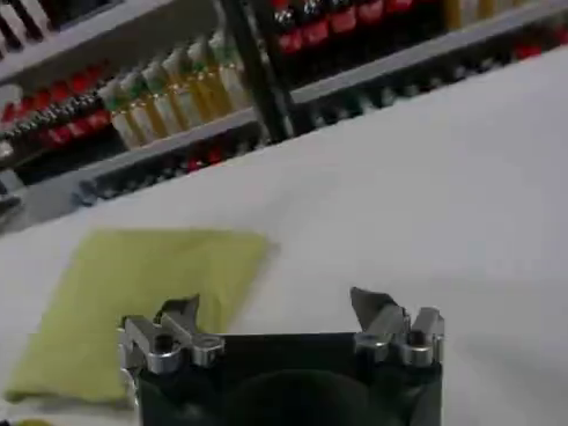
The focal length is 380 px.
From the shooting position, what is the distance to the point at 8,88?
1424mm

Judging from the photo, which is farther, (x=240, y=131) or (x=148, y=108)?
(x=240, y=131)

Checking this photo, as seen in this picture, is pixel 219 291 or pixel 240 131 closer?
pixel 219 291

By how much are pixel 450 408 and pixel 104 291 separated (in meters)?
0.334

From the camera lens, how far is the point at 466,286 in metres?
0.280

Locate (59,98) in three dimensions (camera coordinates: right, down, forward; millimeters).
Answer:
(-681, -344, 1131)

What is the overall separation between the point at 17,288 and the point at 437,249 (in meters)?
0.545

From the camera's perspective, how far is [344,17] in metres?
0.989

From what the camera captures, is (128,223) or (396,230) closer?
(396,230)

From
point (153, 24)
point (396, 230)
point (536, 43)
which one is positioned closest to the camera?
point (396, 230)

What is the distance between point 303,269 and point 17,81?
156.2cm

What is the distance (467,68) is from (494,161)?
0.902 m

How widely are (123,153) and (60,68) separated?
50.3cm

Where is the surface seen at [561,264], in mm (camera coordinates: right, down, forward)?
(192, 36, 271)

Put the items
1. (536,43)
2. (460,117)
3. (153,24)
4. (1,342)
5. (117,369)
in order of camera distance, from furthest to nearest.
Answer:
(153,24) → (536,43) → (460,117) → (1,342) → (117,369)

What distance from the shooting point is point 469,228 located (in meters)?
0.329

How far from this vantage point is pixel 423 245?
329 mm

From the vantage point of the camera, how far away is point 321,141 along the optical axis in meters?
0.575

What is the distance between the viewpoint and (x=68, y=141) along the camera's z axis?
3.863 feet

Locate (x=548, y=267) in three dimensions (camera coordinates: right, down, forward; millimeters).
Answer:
(184, 38, 271)

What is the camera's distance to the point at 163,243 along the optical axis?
42.5cm

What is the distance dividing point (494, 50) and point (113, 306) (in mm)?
1247

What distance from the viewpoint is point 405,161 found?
1.477ft
